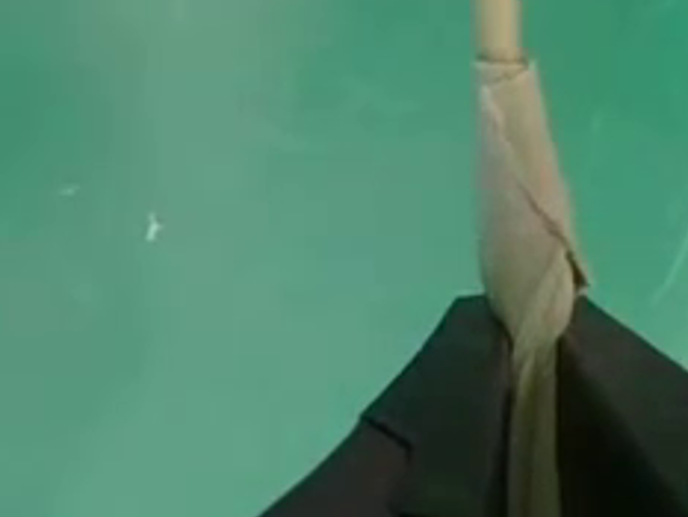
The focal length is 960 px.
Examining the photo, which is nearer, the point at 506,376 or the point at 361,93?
the point at 506,376

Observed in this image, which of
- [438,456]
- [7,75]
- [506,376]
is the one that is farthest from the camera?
[7,75]

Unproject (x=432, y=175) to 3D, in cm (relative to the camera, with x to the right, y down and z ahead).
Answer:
(2.5, -2.3, 26.6)

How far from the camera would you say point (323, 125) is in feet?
0.82

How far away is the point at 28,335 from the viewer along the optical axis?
23.3 cm

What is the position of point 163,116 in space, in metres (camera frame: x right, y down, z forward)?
(-0.043, -0.035, 0.233)

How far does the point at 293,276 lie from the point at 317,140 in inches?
1.44

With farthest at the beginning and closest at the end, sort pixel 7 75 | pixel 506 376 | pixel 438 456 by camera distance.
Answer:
pixel 7 75
pixel 506 376
pixel 438 456

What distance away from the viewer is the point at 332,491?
66mm

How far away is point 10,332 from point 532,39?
159 mm

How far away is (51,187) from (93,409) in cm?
5.6

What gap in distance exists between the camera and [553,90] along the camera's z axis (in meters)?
0.28

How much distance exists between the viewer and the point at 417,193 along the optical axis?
26.5 centimetres

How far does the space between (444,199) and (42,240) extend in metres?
0.11

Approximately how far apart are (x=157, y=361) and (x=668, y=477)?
0.638ft

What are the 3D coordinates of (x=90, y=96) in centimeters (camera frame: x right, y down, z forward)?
(-5.9, -3.8, 22.5)

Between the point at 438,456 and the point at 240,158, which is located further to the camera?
the point at 240,158

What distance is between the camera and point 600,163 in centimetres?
28.8

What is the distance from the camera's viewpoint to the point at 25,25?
216 millimetres

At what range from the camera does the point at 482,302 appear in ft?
0.33

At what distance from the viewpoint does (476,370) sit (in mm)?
85

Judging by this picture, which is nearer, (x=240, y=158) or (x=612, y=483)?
(x=612, y=483)

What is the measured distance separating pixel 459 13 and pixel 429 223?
0.06m
